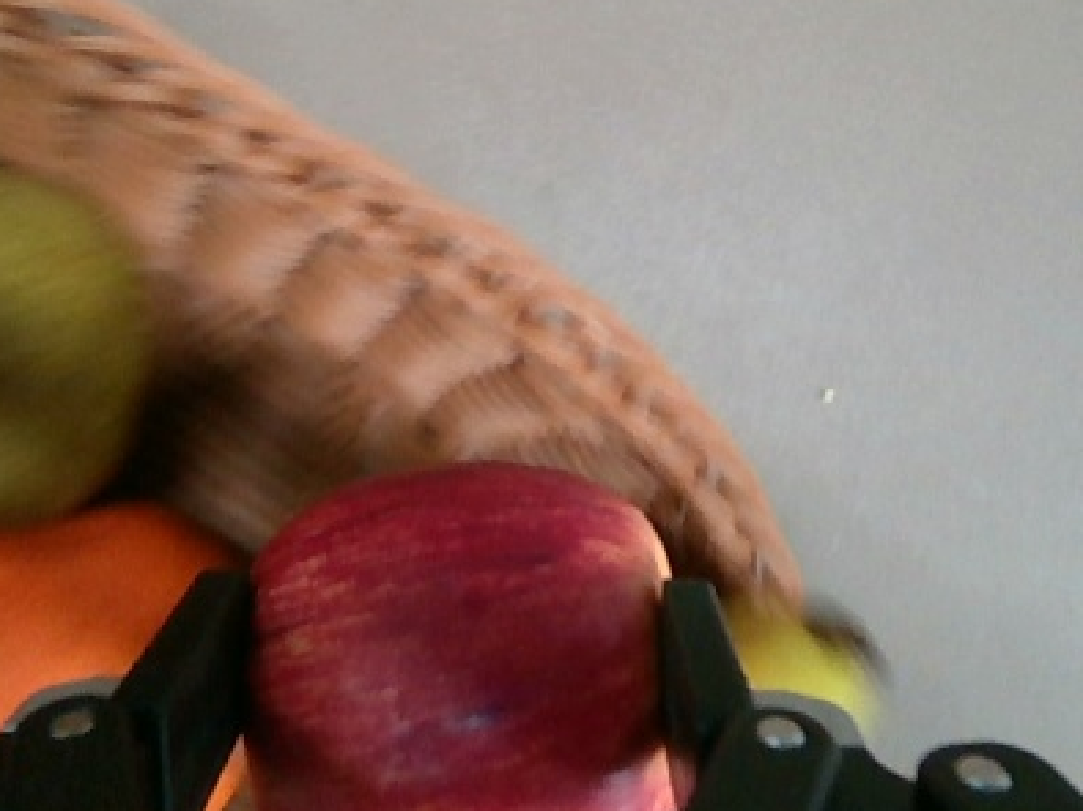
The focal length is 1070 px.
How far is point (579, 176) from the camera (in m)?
0.269
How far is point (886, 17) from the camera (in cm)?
28.5
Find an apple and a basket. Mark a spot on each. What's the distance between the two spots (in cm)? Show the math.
Apple: pixel (453, 735), depth ~ 12.9 cm
Basket: pixel (352, 324), depth ~ 21.7 cm
Difference in the image plane ~ 5.2 cm
Depth difference = 21.7 - 12.9 = 8.8 cm
Straight-line distance = sqrt(difference in the image plane**2 + depth difference**2) = sqrt(5.2**2 + 8.8**2) = 10.2 cm
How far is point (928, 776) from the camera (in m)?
0.105
